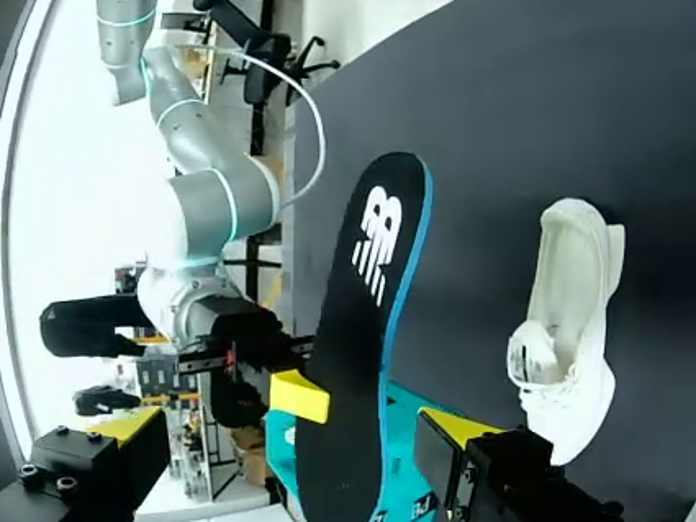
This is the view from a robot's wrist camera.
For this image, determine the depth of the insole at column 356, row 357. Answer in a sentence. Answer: From the viewpoint of this photo, the insole at column 356, row 357 is 18.0 centimeters away.
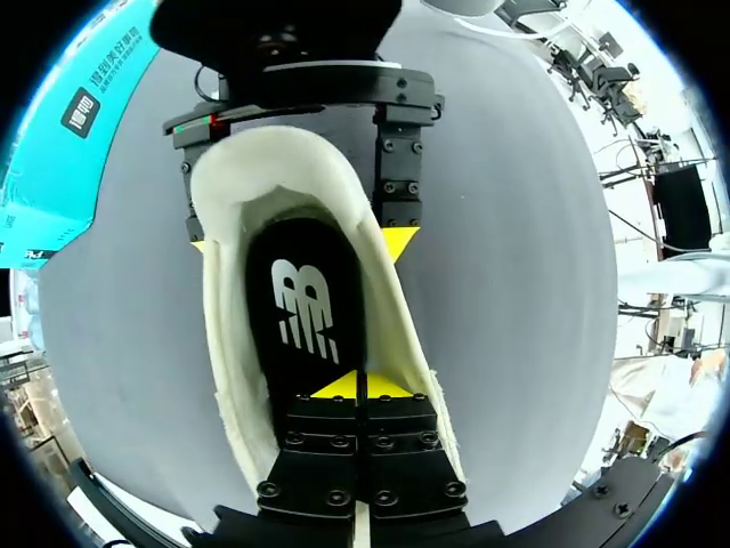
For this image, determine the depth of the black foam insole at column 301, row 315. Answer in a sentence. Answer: From the viewpoint of this photo, the black foam insole at column 301, row 315 is 11.6 centimeters away.
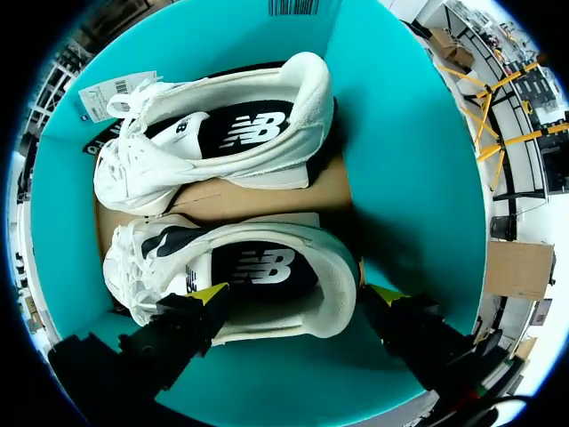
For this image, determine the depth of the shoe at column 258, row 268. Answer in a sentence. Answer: From the viewpoint of this photo, the shoe at column 258, row 268 is 14.6 centimeters away.
